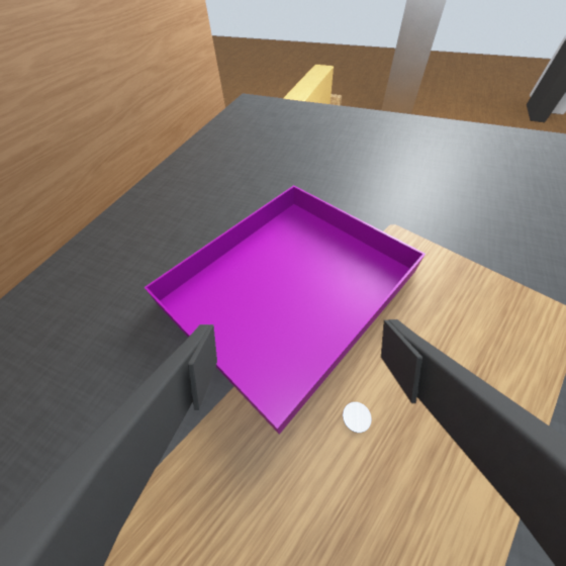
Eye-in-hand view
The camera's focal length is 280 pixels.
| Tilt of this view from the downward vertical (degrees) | 36° |
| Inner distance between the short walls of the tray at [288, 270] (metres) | 0.243 metres |
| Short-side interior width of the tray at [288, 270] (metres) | 0.201 metres |
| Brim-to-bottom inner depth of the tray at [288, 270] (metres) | 0.031 metres |
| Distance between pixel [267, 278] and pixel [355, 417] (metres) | 0.181 metres |
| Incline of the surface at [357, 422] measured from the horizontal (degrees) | 0° |
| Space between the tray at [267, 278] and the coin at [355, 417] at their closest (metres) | 0.029 metres |
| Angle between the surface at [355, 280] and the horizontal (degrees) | 0° |
